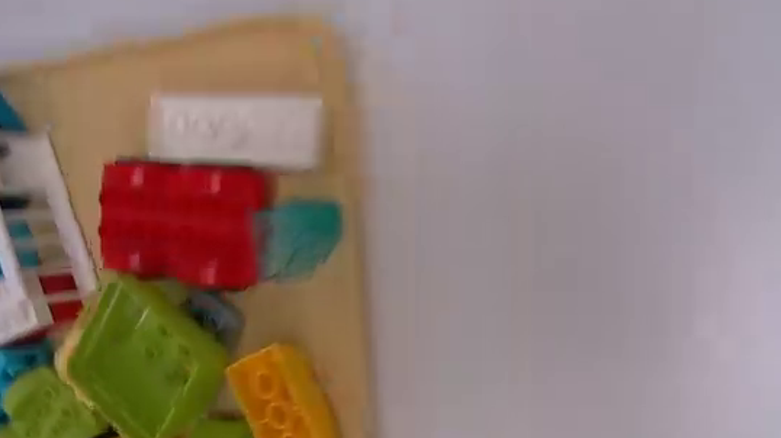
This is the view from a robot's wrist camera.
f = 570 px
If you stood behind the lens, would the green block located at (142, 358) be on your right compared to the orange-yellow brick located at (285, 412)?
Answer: no
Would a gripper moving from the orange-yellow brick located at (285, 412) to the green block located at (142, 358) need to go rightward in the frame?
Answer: no
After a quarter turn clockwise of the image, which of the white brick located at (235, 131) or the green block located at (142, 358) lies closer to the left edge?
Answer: the green block
